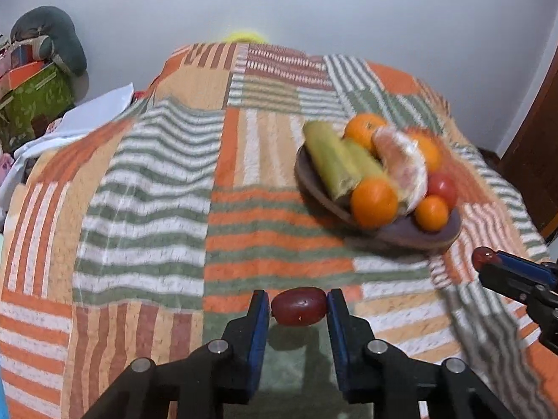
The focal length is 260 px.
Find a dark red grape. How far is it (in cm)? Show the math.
Position in the image: (298, 307)
Edges: (297, 287), (300, 326)
Size in pixels = sqrt((300 - 297)**2 + (326 - 287)**2) = 39 px
Actual size ~ 1.9 cm
Depth = focal length * actual size / size in pixels = 260 * 1.9 / 39 = 12.7 cm
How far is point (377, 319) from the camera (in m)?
0.178
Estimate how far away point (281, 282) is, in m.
0.185
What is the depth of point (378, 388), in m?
0.064
